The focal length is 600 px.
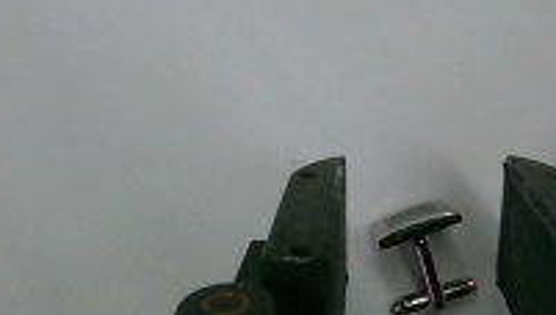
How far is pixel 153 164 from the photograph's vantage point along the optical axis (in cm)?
13.3

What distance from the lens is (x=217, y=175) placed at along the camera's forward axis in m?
0.130

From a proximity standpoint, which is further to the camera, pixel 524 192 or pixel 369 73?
pixel 369 73

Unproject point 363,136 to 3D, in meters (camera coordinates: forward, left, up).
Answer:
(0.126, -0.018, 0.004)

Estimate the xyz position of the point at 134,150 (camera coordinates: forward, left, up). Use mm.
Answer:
(134, 30, 1)

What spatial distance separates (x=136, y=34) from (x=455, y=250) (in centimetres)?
8.3

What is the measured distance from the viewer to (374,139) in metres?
0.126

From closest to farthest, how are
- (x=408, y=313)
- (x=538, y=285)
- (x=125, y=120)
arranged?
(x=538, y=285)
(x=408, y=313)
(x=125, y=120)

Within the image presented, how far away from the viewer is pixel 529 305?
8.1 cm

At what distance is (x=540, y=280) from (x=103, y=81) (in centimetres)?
10.1

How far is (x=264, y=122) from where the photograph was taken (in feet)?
0.428

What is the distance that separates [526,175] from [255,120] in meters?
0.062

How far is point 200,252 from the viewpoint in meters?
0.127

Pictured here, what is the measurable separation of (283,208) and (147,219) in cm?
5.3

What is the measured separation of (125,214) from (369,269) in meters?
0.052

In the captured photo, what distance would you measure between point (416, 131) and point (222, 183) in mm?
42

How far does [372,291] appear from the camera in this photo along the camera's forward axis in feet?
0.393

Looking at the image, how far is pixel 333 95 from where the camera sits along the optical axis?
0.423 ft

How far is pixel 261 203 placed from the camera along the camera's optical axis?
0.127 metres

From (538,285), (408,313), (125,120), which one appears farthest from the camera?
(125,120)

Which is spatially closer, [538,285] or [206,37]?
[538,285]

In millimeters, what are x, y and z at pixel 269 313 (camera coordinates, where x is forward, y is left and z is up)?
(69, 1, -18)

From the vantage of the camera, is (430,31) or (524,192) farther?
(430,31)
